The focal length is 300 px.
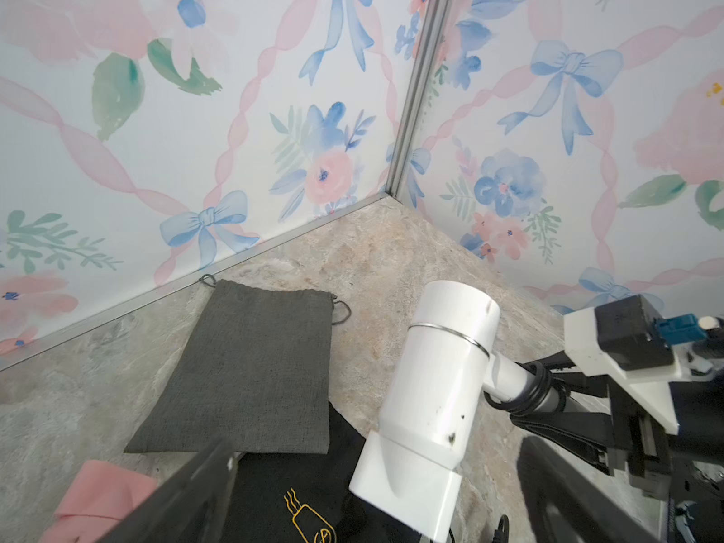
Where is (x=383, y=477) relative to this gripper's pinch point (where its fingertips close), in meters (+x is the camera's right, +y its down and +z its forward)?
(0.009, 0.072, 0.098)

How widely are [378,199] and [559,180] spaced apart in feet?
1.361

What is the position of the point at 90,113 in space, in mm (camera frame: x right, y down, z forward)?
(-296, -162, 351)

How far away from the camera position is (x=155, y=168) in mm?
426

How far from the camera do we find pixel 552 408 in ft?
0.741

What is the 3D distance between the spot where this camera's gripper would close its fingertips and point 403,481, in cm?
11.9

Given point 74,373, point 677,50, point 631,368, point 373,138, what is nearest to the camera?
point 631,368

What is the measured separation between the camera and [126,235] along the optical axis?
443 mm

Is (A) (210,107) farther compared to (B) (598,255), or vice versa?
(B) (598,255)

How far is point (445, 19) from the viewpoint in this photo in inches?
24.54

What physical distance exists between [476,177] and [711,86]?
1.240ft

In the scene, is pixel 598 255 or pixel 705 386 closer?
pixel 705 386

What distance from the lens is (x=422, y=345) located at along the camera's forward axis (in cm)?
21.5

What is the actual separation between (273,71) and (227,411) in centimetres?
45.0

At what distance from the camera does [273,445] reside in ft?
1.160

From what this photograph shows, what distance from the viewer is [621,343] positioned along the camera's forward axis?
154mm

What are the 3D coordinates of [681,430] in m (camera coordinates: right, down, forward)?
(0.197, 0.092, 0.175)

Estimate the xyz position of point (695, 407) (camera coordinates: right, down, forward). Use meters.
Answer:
(0.204, 0.078, 0.172)

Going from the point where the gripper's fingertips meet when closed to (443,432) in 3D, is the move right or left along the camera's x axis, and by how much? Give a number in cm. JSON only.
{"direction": "right", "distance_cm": 4.7}

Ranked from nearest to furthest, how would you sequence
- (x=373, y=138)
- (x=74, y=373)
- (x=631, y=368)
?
(x=631, y=368)
(x=74, y=373)
(x=373, y=138)

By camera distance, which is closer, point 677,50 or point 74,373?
point 74,373

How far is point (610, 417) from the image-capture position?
0.190m

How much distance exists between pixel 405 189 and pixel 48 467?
81.6 centimetres

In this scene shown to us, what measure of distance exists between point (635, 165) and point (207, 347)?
0.744 metres

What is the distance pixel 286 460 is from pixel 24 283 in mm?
375

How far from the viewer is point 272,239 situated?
0.621m

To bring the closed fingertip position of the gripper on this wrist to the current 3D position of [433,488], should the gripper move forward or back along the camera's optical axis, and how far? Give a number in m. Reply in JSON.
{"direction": "forward", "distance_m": 0.089}
